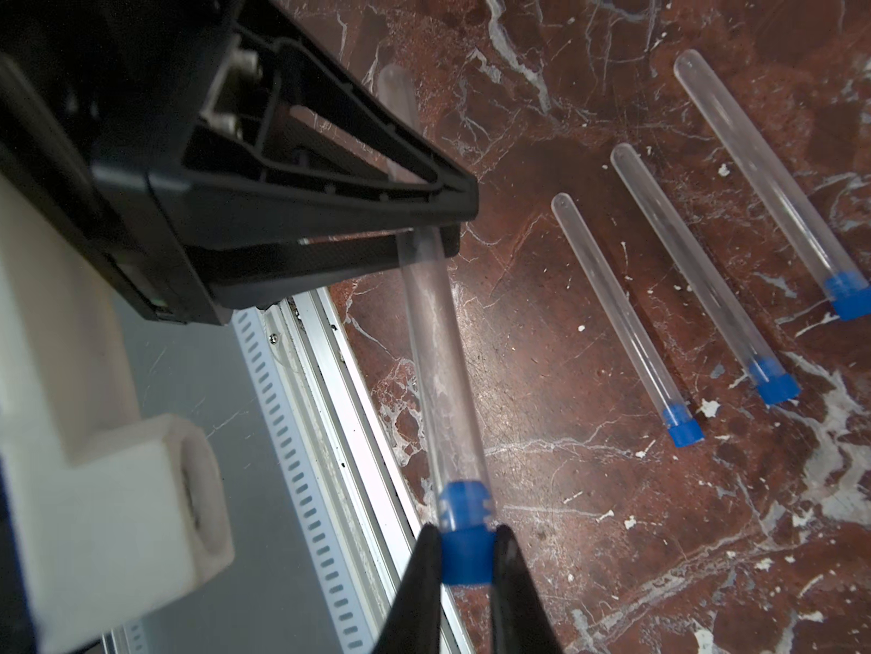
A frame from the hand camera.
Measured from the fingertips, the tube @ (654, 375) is 0.168 m away.
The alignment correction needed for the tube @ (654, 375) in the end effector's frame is 0.112 m to the right and 0.031 m down.
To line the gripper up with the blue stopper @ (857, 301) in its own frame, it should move 0.187 m to the right and 0.021 m up.
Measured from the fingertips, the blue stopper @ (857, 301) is 0.214 m away.
